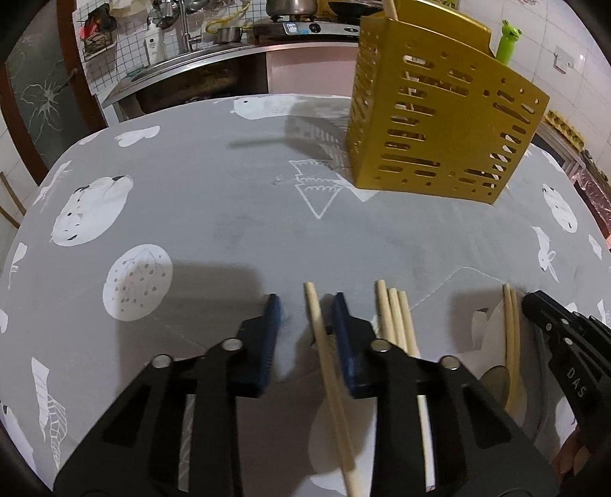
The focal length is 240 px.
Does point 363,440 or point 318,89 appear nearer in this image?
point 363,440

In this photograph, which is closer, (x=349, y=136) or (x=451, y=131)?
(x=451, y=131)

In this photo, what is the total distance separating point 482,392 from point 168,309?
15.4 cm

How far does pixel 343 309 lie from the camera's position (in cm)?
10.3

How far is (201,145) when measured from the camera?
0.679ft

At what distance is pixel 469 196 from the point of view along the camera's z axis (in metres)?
0.176

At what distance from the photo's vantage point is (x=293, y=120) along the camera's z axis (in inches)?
9.04

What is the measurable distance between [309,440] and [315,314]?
2.68 inches

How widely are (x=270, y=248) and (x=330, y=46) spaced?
1.075 metres

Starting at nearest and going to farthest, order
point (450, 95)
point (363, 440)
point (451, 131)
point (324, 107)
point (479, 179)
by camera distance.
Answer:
point (363, 440) → point (450, 95) → point (451, 131) → point (479, 179) → point (324, 107)

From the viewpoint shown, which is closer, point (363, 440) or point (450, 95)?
point (363, 440)

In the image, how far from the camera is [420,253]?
5.71 inches

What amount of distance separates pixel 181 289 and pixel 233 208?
67 millimetres

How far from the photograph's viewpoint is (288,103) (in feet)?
0.825

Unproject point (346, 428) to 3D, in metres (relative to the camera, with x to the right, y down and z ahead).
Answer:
(0.020, 0.090, 0.088)

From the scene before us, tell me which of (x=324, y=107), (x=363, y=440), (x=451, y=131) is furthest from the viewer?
(x=324, y=107)

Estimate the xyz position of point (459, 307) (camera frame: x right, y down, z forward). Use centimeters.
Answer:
(9.8, 4.0, 12.3)

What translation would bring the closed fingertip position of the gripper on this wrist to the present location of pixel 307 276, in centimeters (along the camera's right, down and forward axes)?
(0.2, -1.6, 0.4)

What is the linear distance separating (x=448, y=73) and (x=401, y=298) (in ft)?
0.466

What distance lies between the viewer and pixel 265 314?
0.098 metres

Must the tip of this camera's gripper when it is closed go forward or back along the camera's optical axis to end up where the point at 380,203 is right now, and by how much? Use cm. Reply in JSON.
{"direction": "forward", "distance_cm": 3.8}

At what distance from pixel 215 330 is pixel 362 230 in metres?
0.110

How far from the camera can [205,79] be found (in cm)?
68.0

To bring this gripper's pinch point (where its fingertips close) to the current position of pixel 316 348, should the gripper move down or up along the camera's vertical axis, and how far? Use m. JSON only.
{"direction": "down", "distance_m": 0.019}

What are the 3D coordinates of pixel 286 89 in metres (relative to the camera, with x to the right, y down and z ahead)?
(-0.081, -0.661, 0.858)

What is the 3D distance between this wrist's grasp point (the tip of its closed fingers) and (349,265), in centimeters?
3.6

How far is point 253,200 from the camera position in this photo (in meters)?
0.166
